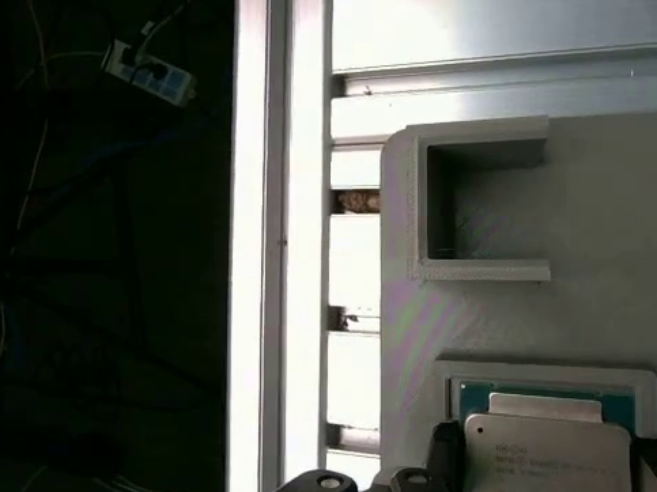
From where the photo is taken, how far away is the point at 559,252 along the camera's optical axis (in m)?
0.139

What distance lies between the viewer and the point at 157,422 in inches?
40.94

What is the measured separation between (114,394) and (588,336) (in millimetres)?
1091

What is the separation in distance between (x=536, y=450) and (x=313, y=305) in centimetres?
7.7

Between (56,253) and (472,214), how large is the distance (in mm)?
1162

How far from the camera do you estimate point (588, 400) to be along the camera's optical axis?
5.89 inches

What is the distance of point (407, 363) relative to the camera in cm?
15.4

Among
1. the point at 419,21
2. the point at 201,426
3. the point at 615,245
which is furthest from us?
the point at 201,426

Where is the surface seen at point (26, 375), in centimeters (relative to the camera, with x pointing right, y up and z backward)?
(-64.8, -27.9, -114.4)

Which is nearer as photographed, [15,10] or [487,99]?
[487,99]

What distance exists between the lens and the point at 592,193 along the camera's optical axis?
5.37 inches

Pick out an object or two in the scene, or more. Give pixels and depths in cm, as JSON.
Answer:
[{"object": "ribbed aluminium table", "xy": [548, 8], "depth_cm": 15.1}, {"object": "raised block", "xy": [480, 273], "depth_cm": 13.1}]

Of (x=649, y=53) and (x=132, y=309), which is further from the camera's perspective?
(x=132, y=309)

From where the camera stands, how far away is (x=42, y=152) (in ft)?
3.798

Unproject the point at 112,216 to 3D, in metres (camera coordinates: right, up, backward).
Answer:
(-0.439, 0.059, -1.091)

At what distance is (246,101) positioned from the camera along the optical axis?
6.89 inches

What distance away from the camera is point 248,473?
0.164 meters

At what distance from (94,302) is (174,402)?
0.270 meters
